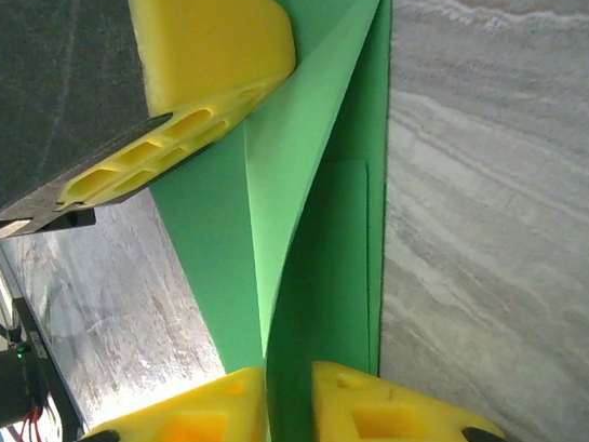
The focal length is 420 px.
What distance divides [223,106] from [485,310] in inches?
2.57

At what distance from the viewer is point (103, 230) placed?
0.22 m

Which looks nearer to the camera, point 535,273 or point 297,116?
point 535,273

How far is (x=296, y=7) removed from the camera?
9.7cm

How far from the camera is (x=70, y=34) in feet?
0.24

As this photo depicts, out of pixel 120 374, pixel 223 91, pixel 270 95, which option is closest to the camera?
pixel 223 91

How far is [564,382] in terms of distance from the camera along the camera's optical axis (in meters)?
0.06

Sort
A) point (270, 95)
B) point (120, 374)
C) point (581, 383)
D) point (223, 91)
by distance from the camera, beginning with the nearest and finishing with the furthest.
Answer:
point (581, 383)
point (223, 91)
point (270, 95)
point (120, 374)

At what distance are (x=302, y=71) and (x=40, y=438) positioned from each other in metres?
0.40

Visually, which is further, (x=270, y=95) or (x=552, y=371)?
(x=270, y=95)

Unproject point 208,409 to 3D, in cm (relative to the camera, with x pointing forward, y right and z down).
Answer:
(7.1, -1.5, 3.2)

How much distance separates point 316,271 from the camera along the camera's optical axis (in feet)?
0.31

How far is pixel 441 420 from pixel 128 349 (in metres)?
0.17

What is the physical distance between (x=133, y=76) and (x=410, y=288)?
0.06m

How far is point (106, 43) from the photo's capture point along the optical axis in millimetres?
74

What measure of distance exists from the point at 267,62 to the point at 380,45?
0.02 metres

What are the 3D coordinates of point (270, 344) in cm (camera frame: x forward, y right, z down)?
(9.9, -0.6, 2.9)

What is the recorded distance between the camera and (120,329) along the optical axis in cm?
20.7

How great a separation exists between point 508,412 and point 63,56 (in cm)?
9.8

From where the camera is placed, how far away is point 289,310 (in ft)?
0.33

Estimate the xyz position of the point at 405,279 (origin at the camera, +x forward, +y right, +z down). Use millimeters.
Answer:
(82, 22, 11)

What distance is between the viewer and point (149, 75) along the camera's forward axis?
0.244 ft

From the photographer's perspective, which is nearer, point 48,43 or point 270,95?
point 48,43
